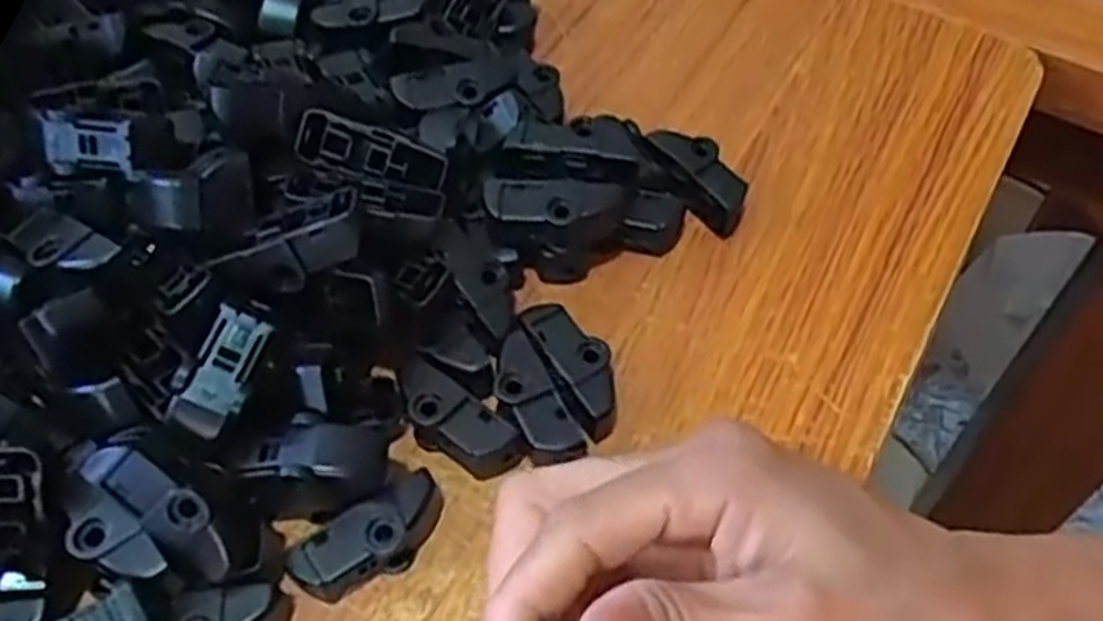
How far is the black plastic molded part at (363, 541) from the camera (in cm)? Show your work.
Endpoints: (305, 592), (438, 484)
Actual span ≈ 4.9 cm
Span in pixels = √((438 − 305)² + (592 − 484)²) = 171 px
Focal length ≈ 990 px
Distance = focal length × actual span / span in pixels = 990 × 4.9 / 171 = 28.4 cm
